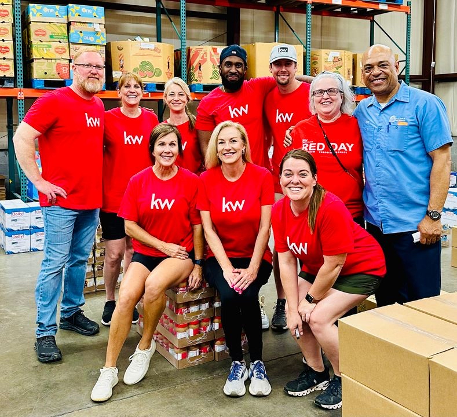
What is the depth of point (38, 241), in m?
6.469
